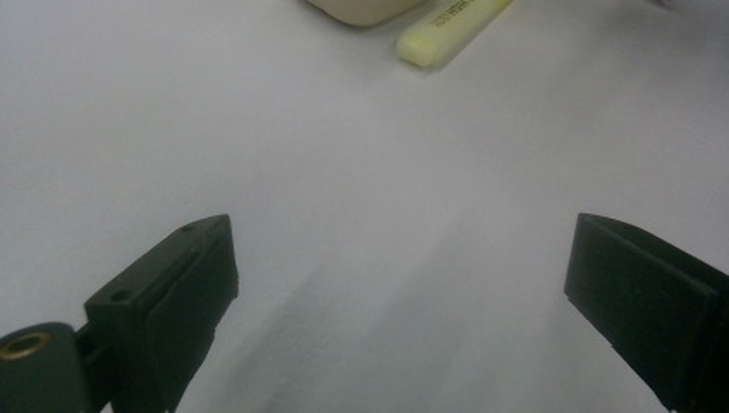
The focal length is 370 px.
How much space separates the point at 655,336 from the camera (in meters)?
0.07

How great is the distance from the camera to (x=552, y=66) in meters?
0.21

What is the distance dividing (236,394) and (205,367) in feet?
0.04

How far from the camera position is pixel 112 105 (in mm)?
180

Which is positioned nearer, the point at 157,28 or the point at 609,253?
the point at 609,253

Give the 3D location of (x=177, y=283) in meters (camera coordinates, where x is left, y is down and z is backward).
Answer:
(0.035, 0.014, -0.069)

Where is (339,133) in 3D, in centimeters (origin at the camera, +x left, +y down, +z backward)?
(1.2, -3.4, -17.5)

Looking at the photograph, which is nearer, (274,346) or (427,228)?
(274,346)

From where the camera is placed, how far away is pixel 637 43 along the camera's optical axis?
22.4cm

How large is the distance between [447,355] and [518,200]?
73 mm

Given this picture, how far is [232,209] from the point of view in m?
0.15

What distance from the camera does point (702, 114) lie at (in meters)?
0.19

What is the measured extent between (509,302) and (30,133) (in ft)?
0.71

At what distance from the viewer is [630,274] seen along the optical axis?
7.3 cm

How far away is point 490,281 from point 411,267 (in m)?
0.03

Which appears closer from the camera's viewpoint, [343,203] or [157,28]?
[343,203]

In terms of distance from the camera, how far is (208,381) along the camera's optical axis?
0.378 feet

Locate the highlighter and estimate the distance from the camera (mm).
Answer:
[451,28], 204 mm
